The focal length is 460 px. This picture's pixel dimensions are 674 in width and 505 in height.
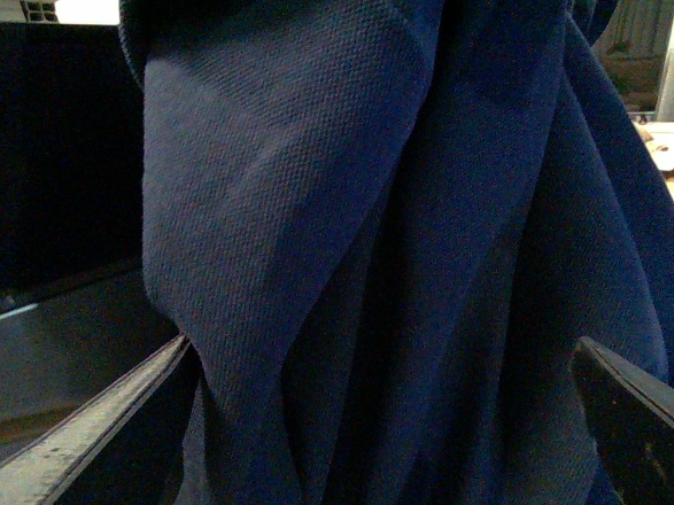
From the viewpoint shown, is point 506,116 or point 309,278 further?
point 506,116

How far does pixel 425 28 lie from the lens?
0.080m

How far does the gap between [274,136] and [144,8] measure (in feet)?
0.142

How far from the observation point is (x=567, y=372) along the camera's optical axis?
0.387 ft

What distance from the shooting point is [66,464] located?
2.38 inches

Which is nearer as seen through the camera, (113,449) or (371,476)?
(113,449)

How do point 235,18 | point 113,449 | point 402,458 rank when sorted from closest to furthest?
1. point 113,449
2. point 235,18
3. point 402,458

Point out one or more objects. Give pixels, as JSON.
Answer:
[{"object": "garment", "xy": [349, 247]}]

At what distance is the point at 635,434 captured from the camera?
8.0 cm

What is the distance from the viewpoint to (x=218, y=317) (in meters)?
0.082

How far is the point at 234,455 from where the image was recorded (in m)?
0.088

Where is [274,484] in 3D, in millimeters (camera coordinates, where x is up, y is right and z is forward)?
(-52, -14, 100)

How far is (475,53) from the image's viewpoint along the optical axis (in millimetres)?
100

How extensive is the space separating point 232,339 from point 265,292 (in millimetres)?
11

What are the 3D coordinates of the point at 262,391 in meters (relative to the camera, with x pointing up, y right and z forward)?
(-0.026, -0.014, 0.085)

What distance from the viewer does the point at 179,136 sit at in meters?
0.090

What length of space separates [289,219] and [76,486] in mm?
49

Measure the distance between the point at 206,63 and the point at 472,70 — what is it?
56 millimetres
